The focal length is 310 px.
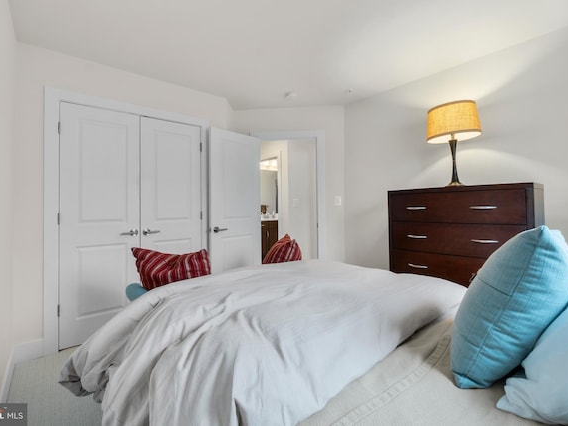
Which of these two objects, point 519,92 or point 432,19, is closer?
point 432,19

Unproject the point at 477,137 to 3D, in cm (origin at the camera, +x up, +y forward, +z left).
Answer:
(67, 273, -169)

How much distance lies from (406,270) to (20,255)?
121 inches

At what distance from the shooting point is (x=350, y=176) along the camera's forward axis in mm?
3696

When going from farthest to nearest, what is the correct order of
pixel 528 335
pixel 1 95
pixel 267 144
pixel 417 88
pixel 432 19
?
1. pixel 267 144
2. pixel 417 88
3. pixel 432 19
4. pixel 1 95
5. pixel 528 335

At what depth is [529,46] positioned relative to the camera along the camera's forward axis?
95.9 inches

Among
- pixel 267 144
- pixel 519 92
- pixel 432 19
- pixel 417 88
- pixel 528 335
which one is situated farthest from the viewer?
pixel 267 144

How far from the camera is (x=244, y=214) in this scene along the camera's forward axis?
3534 millimetres

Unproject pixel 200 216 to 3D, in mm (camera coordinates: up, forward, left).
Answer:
(-41, 3241, 891)

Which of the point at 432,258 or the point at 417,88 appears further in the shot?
the point at 417,88

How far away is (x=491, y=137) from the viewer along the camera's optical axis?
8.71 ft

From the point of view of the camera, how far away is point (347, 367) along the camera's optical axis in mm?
791

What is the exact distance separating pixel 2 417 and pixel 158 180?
2194mm

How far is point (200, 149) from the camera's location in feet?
10.7

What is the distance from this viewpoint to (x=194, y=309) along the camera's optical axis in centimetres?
101

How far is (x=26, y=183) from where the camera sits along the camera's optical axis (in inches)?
91.2

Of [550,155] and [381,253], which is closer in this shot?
[550,155]

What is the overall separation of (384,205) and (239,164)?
5.54ft

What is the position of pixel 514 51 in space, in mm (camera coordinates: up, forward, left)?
(1299, 2509, -1849)

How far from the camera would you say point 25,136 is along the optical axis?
2.31 m

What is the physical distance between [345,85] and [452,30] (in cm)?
109

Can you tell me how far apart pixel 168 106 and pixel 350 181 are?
217cm

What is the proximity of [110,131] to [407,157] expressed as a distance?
113 inches
